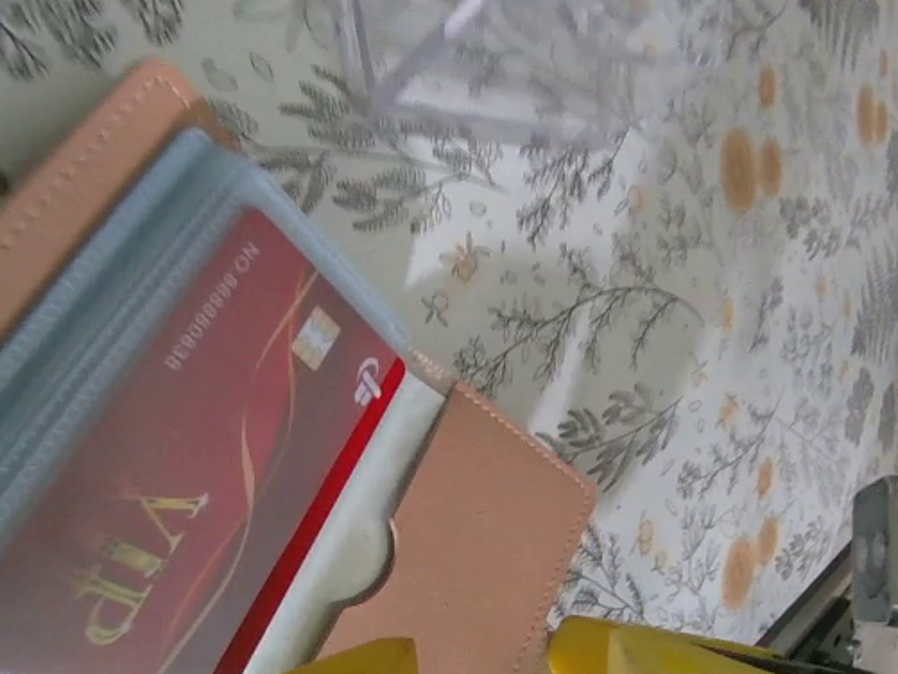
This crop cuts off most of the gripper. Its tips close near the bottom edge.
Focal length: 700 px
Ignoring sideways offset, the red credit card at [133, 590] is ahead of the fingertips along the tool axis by 2.0 centimeters.
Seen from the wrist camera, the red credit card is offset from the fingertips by 6.2 centimeters to the left.
